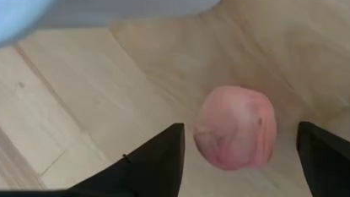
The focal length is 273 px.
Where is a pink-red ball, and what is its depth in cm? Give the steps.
Pixel: (234, 134)
Opposite edges: (235, 86), (235, 169)
Apparent span = 169 - 86 = 83 px
Real span ≈ 3.1 cm
Distance = focal length · real span / apparent span = 273 · 3.1 / 83 = 10.2 cm
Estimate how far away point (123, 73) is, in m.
0.12
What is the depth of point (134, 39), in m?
0.12
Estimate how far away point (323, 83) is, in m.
0.10
